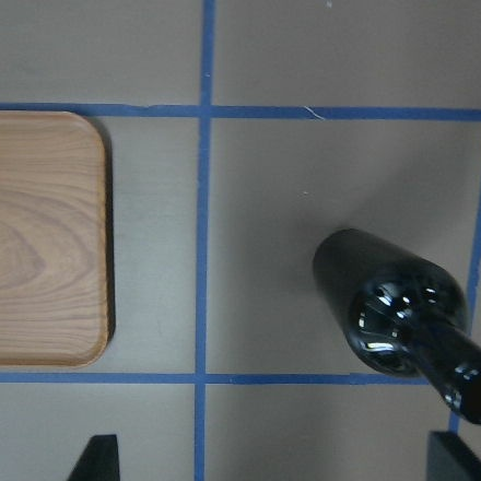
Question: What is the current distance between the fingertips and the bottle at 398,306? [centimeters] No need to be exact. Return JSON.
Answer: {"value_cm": 15}

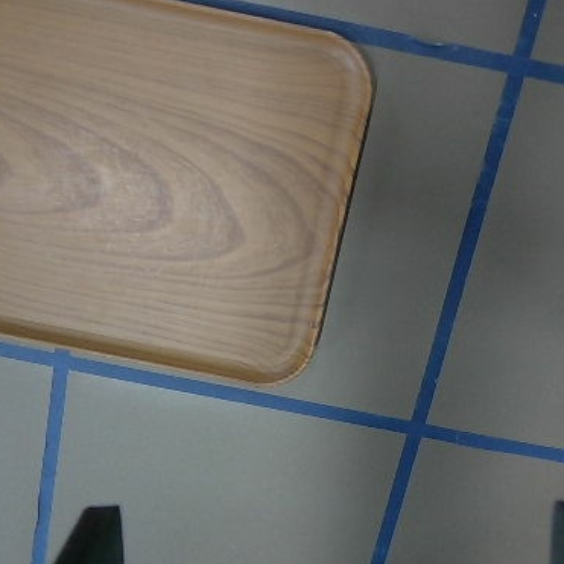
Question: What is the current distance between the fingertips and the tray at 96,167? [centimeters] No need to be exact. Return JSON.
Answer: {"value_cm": 32}

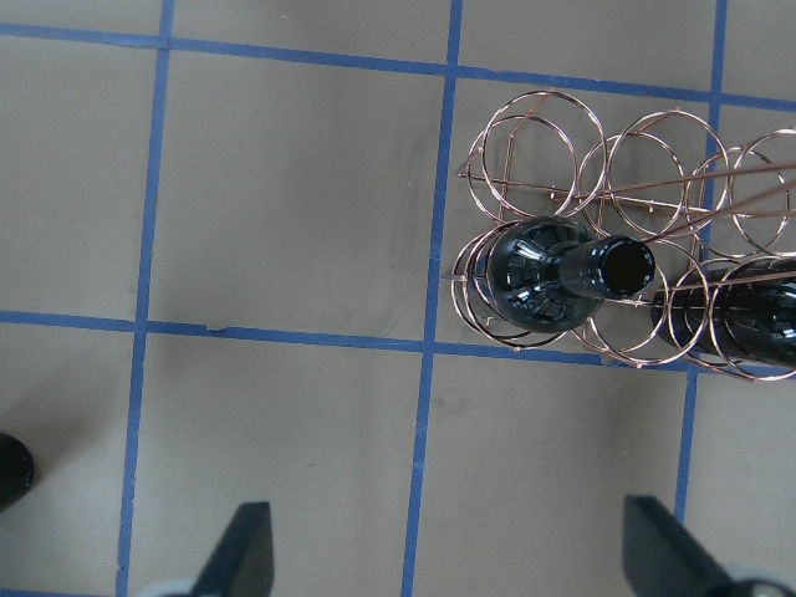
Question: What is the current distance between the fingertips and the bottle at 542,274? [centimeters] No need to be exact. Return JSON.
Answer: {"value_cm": 19}

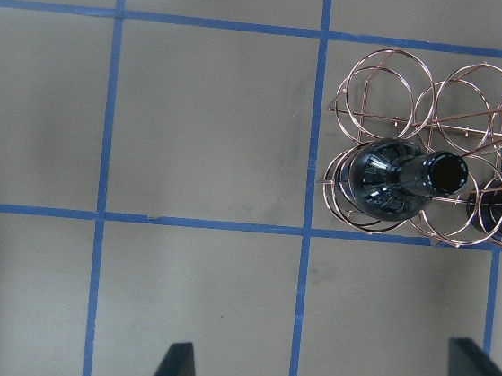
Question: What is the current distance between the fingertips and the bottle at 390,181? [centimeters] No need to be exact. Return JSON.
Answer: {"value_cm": 19}

